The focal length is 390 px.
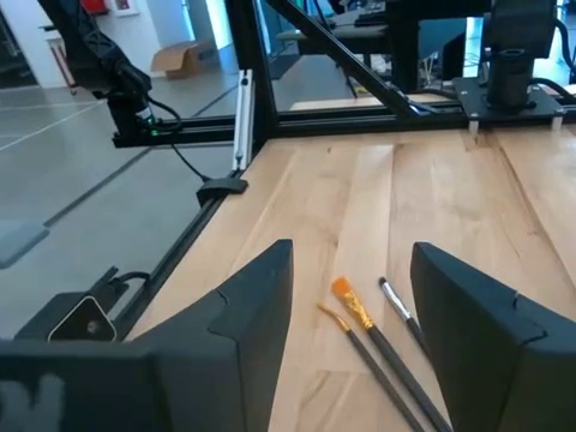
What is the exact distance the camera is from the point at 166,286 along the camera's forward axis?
0.355 meters

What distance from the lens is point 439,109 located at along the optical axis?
1.832ft

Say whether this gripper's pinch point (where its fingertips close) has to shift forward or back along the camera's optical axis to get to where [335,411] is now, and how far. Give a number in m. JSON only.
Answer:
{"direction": "forward", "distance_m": 0.119}

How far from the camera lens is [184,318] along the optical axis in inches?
2.59

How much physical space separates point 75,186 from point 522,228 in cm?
280.7

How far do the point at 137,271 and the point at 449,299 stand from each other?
0.328 meters

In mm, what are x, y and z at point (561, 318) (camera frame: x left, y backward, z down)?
(-47, -62, 18)

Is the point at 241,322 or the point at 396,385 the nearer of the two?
the point at 241,322

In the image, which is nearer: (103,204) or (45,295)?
(45,295)

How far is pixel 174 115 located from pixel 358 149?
13.95 inches

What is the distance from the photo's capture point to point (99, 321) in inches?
11.21

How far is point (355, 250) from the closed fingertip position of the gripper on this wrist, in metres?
0.246

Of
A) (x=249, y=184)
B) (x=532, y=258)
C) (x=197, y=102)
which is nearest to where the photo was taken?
(x=532, y=258)

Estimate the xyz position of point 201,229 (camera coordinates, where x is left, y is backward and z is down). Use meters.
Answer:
(0.091, -0.424, 0.015)

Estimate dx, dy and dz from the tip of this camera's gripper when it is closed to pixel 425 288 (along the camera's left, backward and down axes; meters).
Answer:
(-0.013, 0.015, -0.001)

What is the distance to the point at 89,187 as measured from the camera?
258.7 centimetres

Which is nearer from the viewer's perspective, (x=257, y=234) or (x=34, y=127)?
(x=257, y=234)

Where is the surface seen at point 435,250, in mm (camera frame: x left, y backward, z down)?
(-38, -96, 9)

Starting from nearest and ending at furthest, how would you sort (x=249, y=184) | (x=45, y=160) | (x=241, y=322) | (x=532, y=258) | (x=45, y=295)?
(x=241, y=322) < (x=532, y=258) < (x=249, y=184) < (x=45, y=295) < (x=45, y=160)

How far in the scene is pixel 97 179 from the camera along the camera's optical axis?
2.684 meters

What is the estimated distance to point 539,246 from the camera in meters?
0.309

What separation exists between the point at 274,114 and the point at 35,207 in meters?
2.383

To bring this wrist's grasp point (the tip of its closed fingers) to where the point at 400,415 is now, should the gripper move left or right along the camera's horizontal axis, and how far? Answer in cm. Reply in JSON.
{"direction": "right", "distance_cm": 4.4}

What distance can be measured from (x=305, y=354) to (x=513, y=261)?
185mm

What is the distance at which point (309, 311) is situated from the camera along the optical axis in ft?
0.977

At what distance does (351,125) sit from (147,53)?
4.952m

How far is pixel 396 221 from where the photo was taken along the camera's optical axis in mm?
376
